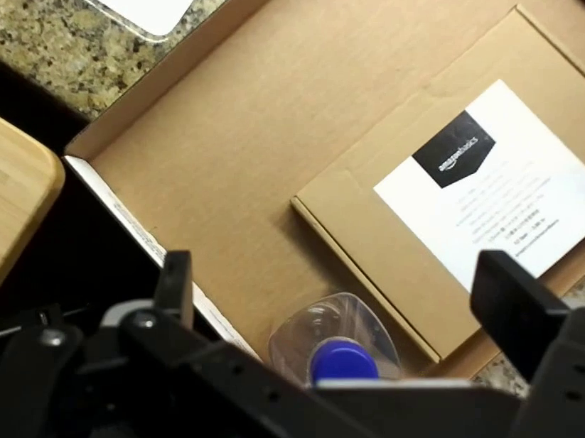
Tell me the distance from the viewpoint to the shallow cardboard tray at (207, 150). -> 16.9 inches
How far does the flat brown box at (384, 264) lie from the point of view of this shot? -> 15.6 inches
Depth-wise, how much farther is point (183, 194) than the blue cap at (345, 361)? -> 7.4 inches
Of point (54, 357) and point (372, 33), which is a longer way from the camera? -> point (372, 33)
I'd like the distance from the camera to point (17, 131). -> 12.7 inches
